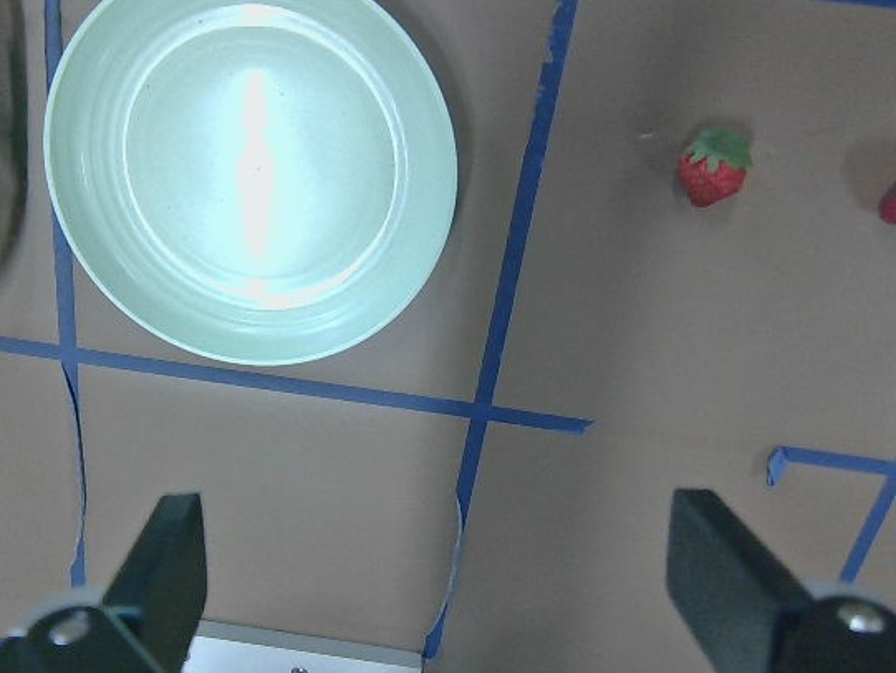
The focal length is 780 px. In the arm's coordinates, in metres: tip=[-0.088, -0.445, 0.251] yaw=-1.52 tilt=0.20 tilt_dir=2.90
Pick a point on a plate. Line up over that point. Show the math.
Plate: pixel (250, 136)
Where the gripper would land: (439, 216)
Gap right in the image ≈ -0.091 m
Gap up in the image ≈ 0.037 m
Image right, in the arm's axes = (cos(yaw), sin(yaw)) = (cos(-1.52), sin(-1.52)) = (0.051, -0.999)
Image up, in the arm's axes = (-sin(yaw), cos(yaw)) = (0.999, 0.051)
Move = gap right × image right + gap up × image up = -0.091 × (0.051, -0.999) + 0.037 × (0.999, 0.051) = (0.032, 0.093) m
Goal = tip + move = (-0.088, -0.445) + (0.032, 0.093) = (-0.056, -0.352) m
Length of the move = √(0.032² + 0.093²) = 0.098 m
Lined up already (within 0.02 m)? 0.098 ≥ 0.02, so no
